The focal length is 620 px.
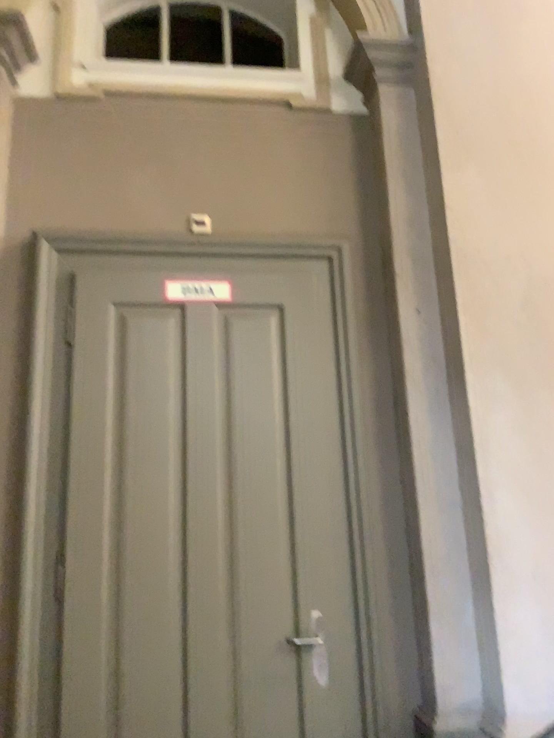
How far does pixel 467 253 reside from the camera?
263cm

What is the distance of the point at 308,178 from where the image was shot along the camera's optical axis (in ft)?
9.92

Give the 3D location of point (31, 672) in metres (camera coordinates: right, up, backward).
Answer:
(-0.89, -1.10, -2.23)

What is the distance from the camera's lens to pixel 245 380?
8.59ft

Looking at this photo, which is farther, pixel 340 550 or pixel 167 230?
pixel 167 230

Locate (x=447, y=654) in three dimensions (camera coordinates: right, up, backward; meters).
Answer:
(0.67, -1.13, -2.44)

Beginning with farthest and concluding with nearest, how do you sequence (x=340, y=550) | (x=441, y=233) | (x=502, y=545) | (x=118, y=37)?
(x=118, y=37) > (x=441, y=233) > (x=340, y=550) > (x=502, y=545)

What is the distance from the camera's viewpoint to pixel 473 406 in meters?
2.45

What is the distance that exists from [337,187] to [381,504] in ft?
5.02

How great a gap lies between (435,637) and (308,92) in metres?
2.59

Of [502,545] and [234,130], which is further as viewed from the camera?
[234,130]

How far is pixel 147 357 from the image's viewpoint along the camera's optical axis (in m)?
2.58

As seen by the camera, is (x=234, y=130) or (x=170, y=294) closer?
(x=170, y=294)

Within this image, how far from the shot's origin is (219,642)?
2.34 metres

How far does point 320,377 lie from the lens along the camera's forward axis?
2.65 meters

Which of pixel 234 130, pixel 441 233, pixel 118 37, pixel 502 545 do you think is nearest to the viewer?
pixel 502 545

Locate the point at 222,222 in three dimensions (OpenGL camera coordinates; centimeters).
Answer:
(-26, 68, -288)

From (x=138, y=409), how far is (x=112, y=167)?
1182mm

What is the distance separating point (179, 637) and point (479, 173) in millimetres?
2299

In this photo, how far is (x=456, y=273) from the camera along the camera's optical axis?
261 centimetres

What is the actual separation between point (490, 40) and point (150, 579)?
9.34 feet

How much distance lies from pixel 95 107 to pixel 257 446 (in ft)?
5.92

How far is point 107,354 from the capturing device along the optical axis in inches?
101
